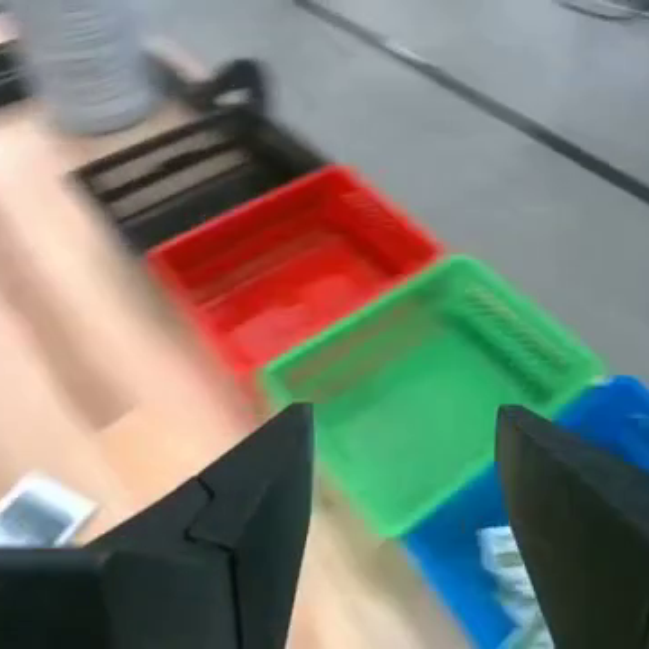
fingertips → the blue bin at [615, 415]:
24.8 cm
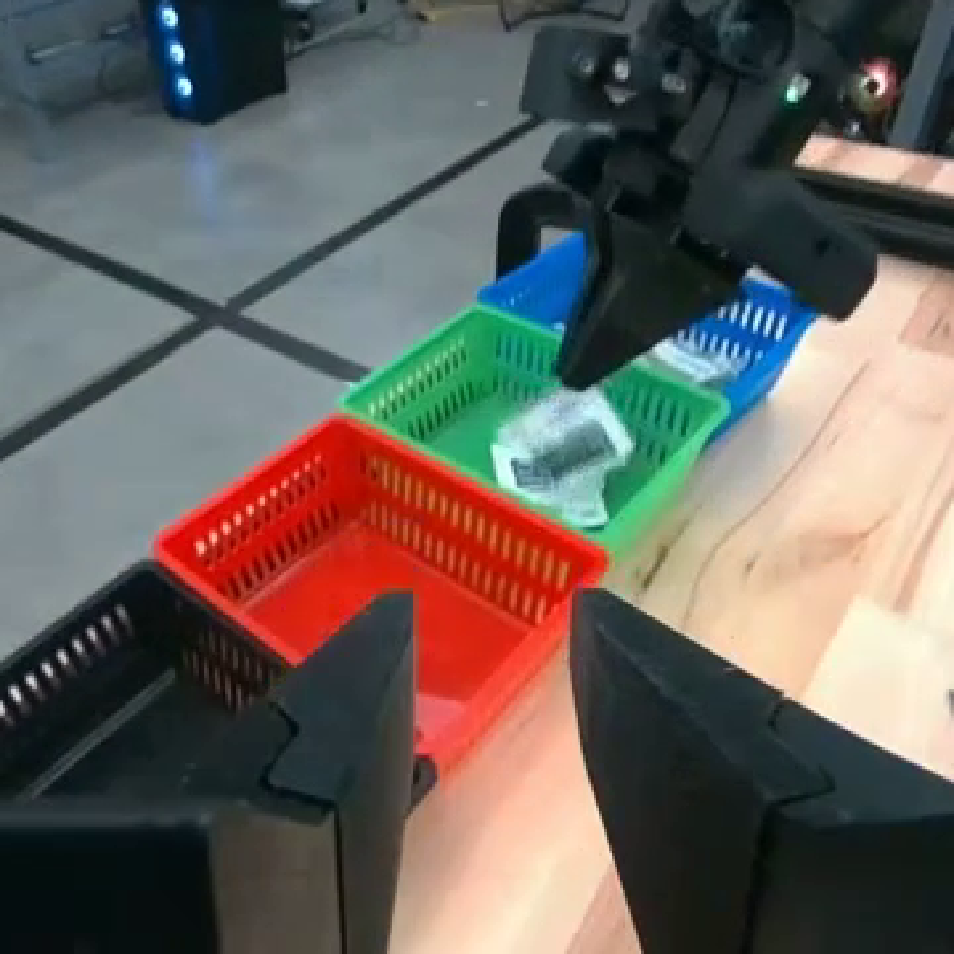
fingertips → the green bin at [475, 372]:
37.9 cm
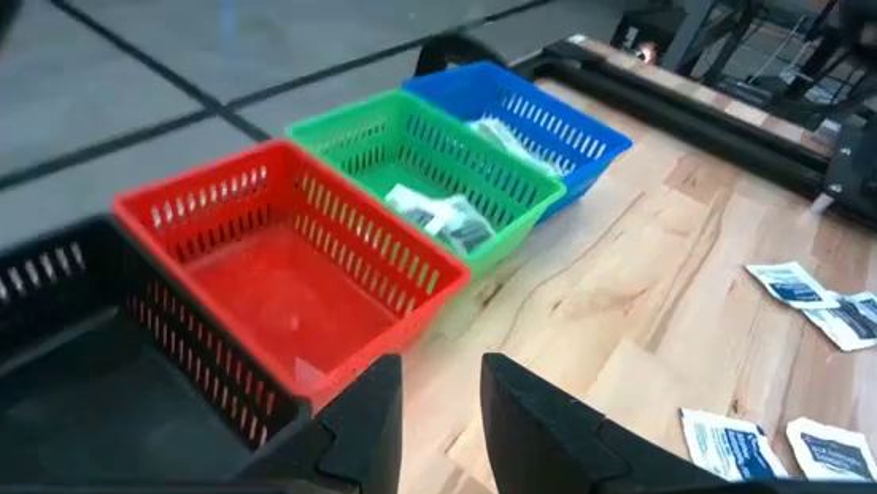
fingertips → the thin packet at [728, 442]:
25.4 cm
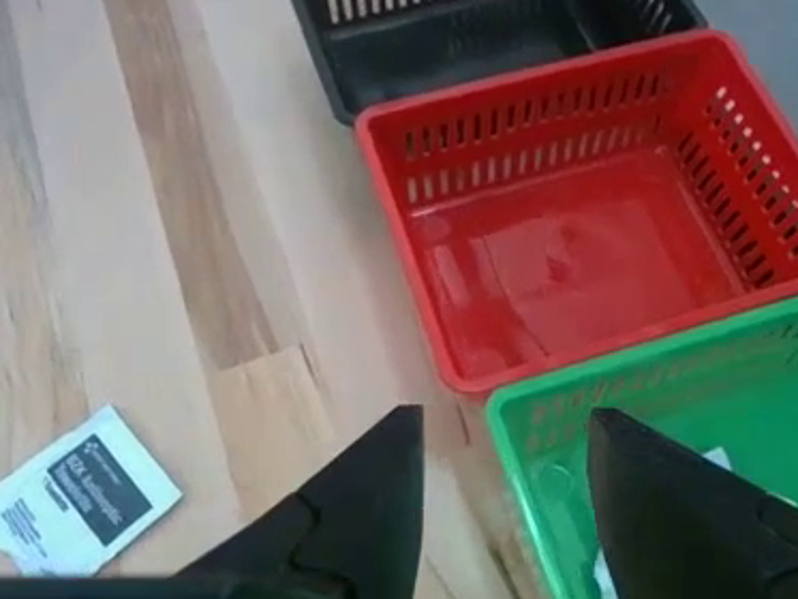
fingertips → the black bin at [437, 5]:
29.1 cm
